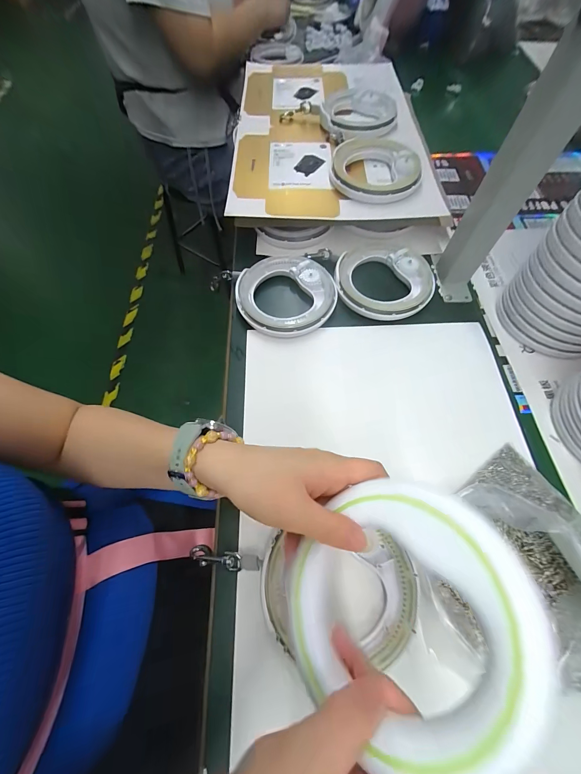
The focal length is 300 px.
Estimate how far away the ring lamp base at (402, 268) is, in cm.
40.1
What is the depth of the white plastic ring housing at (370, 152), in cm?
43.2
